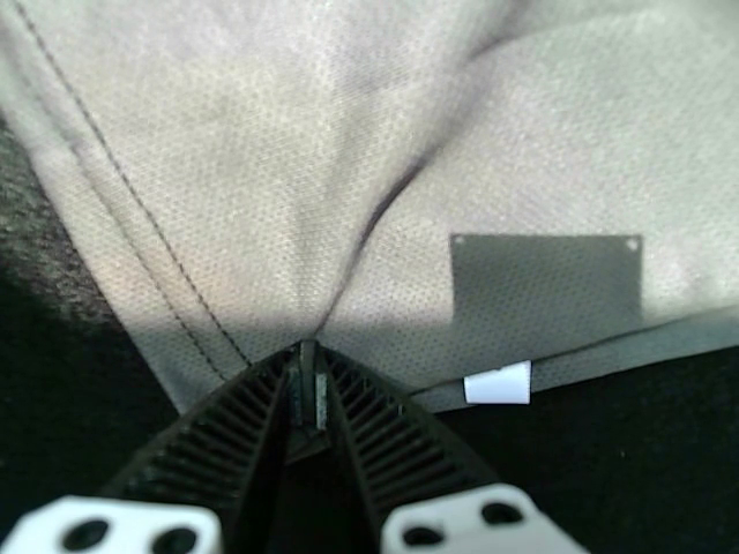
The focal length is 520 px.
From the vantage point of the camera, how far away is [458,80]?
121 mm

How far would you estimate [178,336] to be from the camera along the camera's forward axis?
0.124 metres

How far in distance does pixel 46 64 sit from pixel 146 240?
0.148 feet

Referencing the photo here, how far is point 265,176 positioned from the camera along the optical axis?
121 mm

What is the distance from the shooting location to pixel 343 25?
117 millimetres

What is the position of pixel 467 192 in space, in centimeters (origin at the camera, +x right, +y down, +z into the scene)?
(2.6, -1.8, 12.4)

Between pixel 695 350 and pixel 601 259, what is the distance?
36mm

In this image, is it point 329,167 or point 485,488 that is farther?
point 329,167

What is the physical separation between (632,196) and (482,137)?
0.130ft

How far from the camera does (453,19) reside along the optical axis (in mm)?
116

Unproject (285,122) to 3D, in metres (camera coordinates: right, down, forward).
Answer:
(-0.016, -0.033, 0.119)

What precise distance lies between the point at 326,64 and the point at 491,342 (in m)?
0.075

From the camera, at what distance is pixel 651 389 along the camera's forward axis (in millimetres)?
135

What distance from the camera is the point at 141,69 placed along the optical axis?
0.120 metres

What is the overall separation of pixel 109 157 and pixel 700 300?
143 mm

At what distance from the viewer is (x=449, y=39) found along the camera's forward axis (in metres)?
0.117

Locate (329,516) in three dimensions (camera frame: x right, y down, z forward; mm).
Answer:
(-7, 68, 144)

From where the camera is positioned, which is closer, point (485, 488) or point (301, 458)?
point (485, 488)

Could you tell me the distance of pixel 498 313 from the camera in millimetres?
126

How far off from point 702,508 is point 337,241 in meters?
0.127
